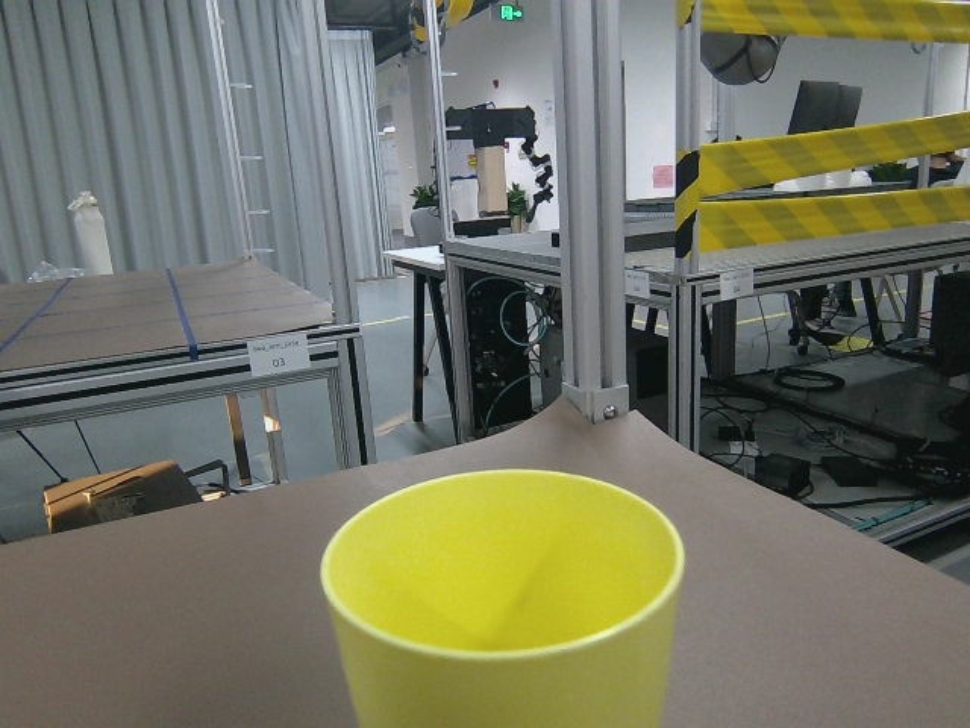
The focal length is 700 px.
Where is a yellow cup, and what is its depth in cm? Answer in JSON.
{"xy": [503, 607], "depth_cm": 19.9}
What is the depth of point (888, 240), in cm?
144.6
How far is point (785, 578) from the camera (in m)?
0.303
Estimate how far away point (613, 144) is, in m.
0.462
